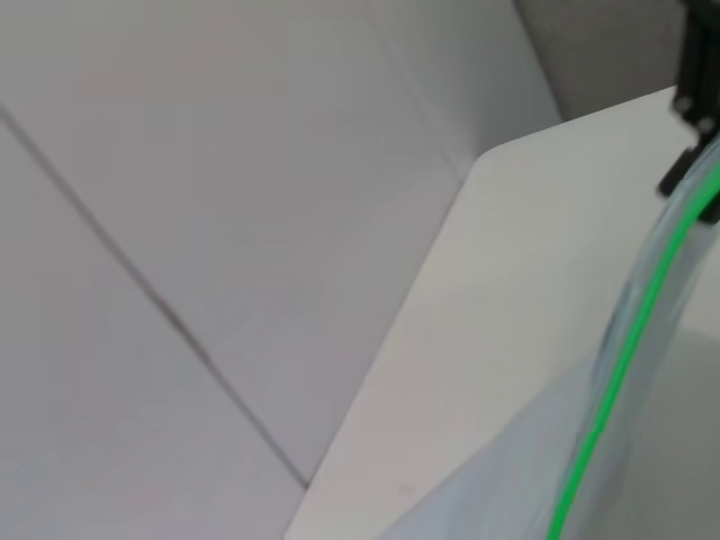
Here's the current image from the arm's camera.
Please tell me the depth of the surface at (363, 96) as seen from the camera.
61.3 cm, roughly.
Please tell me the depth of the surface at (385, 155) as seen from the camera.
62.7 cm, roughly.
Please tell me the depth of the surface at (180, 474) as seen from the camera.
39.3 cm, roughly.
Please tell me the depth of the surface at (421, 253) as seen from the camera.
65.1 cm, roughly.
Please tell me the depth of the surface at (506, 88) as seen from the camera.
87.0 cm, roughly.
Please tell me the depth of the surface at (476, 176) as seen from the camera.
74.3 cm, roughly.
